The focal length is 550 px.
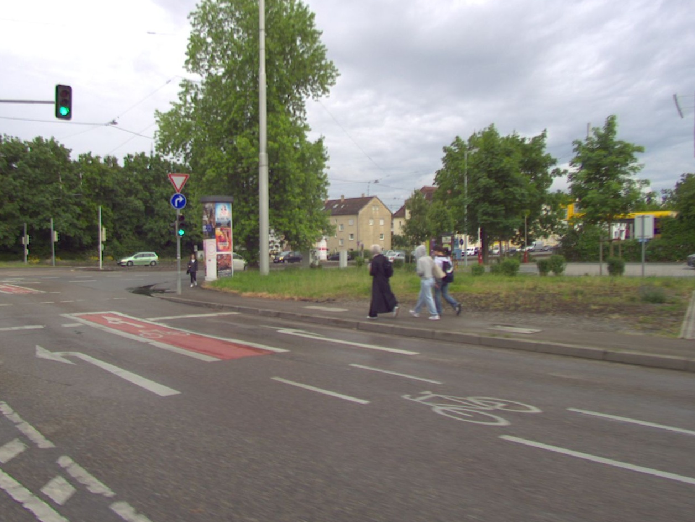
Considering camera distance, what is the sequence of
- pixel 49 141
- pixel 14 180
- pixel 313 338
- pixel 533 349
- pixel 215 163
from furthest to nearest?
pixel 49 141
pixel 14 180
pixel 215 163
pixel 313 338
pixel 533 349

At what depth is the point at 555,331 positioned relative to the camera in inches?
410

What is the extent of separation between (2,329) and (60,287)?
50.9ft

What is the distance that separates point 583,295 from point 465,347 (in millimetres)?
6479

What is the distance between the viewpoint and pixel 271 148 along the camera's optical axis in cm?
2636

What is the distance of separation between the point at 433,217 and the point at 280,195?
13.9 meters

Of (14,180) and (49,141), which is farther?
(49,141)

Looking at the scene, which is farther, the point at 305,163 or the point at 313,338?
the point at 305,163

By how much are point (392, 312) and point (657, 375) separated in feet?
18.0

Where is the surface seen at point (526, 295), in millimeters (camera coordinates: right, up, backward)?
(4615, -876, -15275)

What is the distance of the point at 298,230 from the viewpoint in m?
28.8

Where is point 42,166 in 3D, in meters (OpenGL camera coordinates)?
(-32.08, 9.64, -54.24)

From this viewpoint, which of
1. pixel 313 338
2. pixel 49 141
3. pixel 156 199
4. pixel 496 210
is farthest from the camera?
pixel 156 199

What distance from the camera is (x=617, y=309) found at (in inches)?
495

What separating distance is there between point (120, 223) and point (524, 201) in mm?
52135

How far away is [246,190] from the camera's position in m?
30.3

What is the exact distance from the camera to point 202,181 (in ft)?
93.1

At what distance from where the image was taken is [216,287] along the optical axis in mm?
23241

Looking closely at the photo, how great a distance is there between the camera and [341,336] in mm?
10951

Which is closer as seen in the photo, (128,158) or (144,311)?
(144,311)

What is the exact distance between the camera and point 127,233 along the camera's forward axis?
63430 mm

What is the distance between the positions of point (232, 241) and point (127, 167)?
1870 inches

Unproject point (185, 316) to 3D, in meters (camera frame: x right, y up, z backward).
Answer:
(-4.43, -1.48, -14.58)
